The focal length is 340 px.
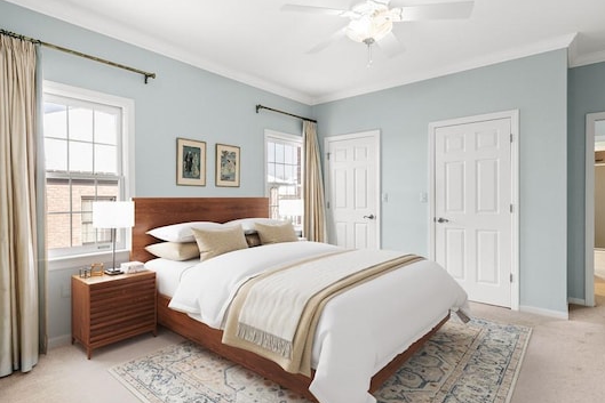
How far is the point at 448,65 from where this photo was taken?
4.27 m

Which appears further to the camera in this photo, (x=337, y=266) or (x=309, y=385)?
(x=337, y=266)

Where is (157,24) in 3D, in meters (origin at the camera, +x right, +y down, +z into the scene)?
(-1.35, -1.64, 3.06)

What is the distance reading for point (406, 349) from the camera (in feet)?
7.77

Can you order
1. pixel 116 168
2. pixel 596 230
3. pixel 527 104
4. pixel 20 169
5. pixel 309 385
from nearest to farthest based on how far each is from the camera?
pixel 309 385 → pixel 20 169 → pixel 116 168 → pixel 527 104 → pixel 596 230

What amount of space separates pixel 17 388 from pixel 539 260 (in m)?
4.71

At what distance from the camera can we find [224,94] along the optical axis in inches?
164

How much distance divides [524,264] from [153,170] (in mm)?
4096

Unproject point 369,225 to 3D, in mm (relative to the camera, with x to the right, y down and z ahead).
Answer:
(968, 345, 5049)

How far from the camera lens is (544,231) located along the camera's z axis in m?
3.79

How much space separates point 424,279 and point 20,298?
9.84ft

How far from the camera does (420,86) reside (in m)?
4.54

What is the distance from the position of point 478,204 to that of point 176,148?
353cm

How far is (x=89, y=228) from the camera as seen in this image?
3.02 m

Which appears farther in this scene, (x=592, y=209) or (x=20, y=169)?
(x=592, y=209)

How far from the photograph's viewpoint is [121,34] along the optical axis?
310 cm

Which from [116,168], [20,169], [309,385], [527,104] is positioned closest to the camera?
[309,385]

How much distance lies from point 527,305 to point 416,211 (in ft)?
5.08

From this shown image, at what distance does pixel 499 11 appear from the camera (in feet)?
9.98

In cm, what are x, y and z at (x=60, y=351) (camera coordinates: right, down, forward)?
(-195, 121, 267)

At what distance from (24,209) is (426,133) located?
4.31 m

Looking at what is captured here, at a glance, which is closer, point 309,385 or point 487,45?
point 309,385

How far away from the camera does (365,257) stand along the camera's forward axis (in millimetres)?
3004
